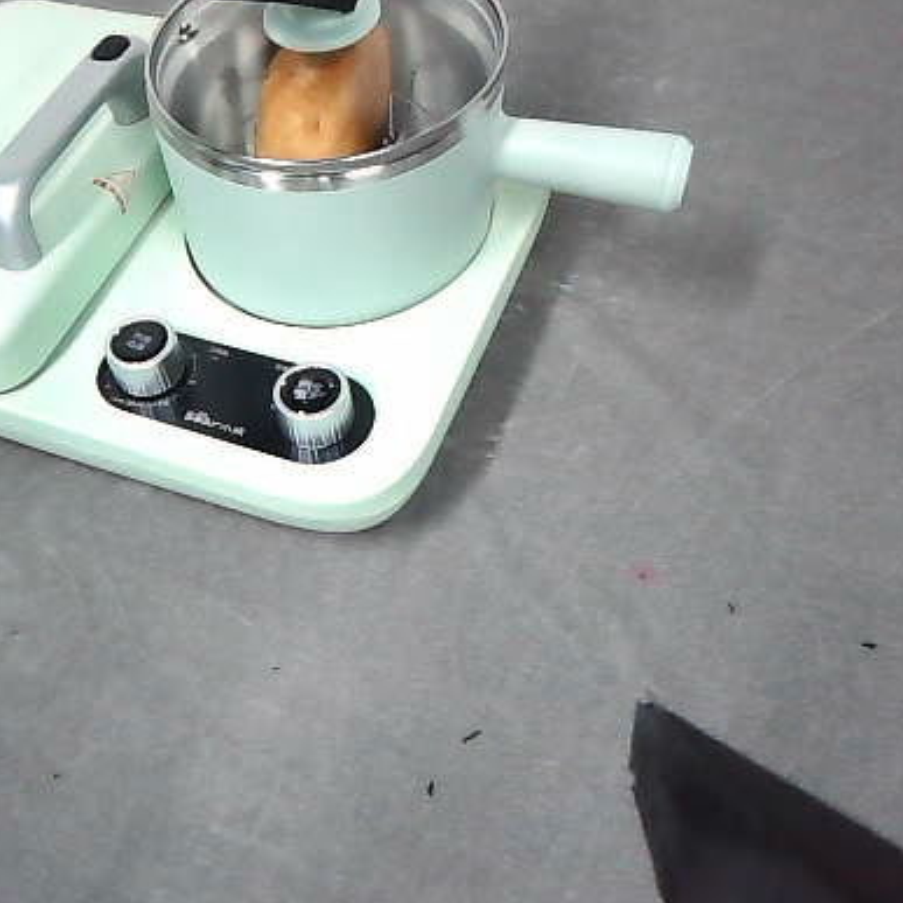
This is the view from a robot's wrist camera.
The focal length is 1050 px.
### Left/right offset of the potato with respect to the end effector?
0.4 inches right

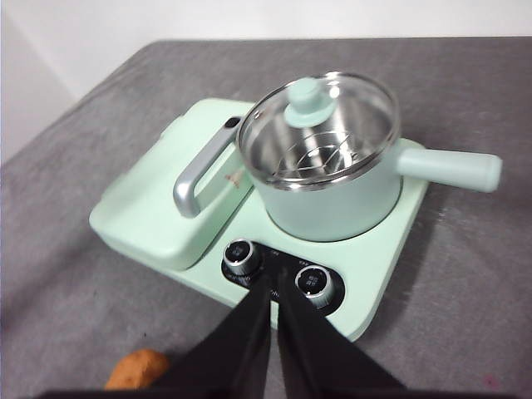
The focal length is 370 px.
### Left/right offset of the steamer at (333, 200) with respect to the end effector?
2.1 inches right

